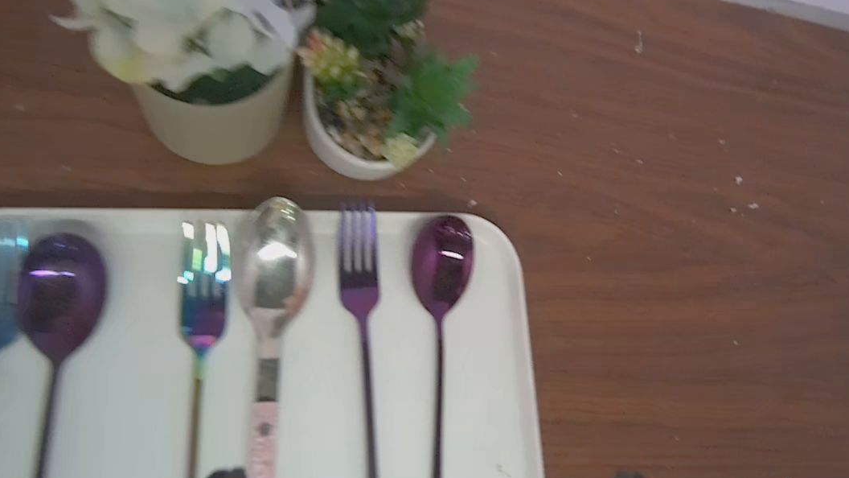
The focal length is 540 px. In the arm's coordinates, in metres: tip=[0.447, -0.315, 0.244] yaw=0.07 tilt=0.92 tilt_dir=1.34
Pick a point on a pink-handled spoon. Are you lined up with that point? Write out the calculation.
Pink-handled spoon: pixel (275, 270)
Spot straight below the gripper: (273, 429)
Gap right in the image ~ -0.009 m
Gap up in the image ~ 0.071 m
Image right, in the arm's axes = (cos(yaw), sin(yaw)) = (cos(0.07), sin(0.07)) = (0.998, 0.070)
Image up, in the arm's axes = (-sin(yaw), cos(yaw)) = (-0.070, 0.998)
Move = gap right * image right + gap up * image up = -0.009 * (0.998, 0.070) + 0.071 * (-0.070, 0.998) = (-0.014, 0.070) m
Goal = tip + move = (0.447, -0.315) + (-0.014, 0.070) = (0.433, -0.245) m
Length of the move = sqrt((-0.014)**2 + 0.070**2) = 0.071 m
Lined up (within 0.02 m)? 0.071 >= 0.02, so no
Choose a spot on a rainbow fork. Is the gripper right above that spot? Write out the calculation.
Rainbow fork: pixel (203, 289)
Spot straight below the gripper: (273, 429)
Gap right in the image ~ -0.043 m
Gap up in the image ~ 0.063 m
Image right, in the arm's axes = (cos(yaw), sin(yaw)) = (cos(0.07), sin(0.07)) = (0.998, 0.070)
Image up, in the arm's axes = (-sin(yaw), cos(yaw)) = (-0.070, 0.998)
Move = gap right * image right + gap up * image up = -0.043 * (0.998, 0.070) + 0.063 * (-0.070, 0.998) = (-0.047, 0.060) m
Goal = tip + move = (0.447, -0.315) + (-0.047, 0.060) = (0.400, -0.255) m
Length of the move = sqrt((-0.047)**2 + 0.060**2) = 0.076 m
Lined up (within 0.02 m)? 0.076 >= 0.02, so no
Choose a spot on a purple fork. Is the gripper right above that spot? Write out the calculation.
Purple fork: pixel (359, 270)
Spot straight below the gripper: (273, 429)
Gap right in the image ~ 0.040 m
Gap up in the image ~ 0.077 m
Image right, in the arm's axes = (cos(yaw), sin(yaw)) = (cos(0.07), sin(0.07)) = (0.998, 0.070)
Image up, in the arm's axes = (-sin(yaw), cos(yaw)) = (-0.070, 0.998)
Move = gap right * image right + gap up * image up = 0.040 * (0.998, 0.070) + 0.077 * (-0.070, 0.998) = (0.035, 0.080) m
Goal = tip + move = (0.447, -0.315) + (0.035, 0.080) = (0.482, -0.235) m
Length of the move = sqrt(0.035**2 + 0.080**2) = 0.087 m
Lined up (within 0.02 m)? 0.087 >= 0.02, so no
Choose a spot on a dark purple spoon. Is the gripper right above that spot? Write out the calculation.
Dark purple spoon: pixel (62, 289)
Spot straight below the gripper: (273, 429)
Gap right in the image ~ -0.104 m
Gap up in the image ~ 0.057 m
Image right, in the arm's axes = (cos(yaw), sin(yaw)) = (cos(0.07), sin(0.07)) = (0.998, 0.070)
Image up, in the arm's axes = (-sin(yaw), cos(yaw)) = (-0.070, 0.998)
Move = gap right * image right + gap up * image up = -0.104 * (0.998, 0.070) + 0.057 * (-0.070, 0.998) = (-0.108, 0.050) m
Goal = tip + move = (0.447, -0.315) + (-0.108, 0.050) = (0.339, -0.265) m
Length of the move = sqrt((-0.108)**2 + 0.050**2) = 0.119 m
Lined up (within 0.02 m)? 0.119 >= 0.02, so no
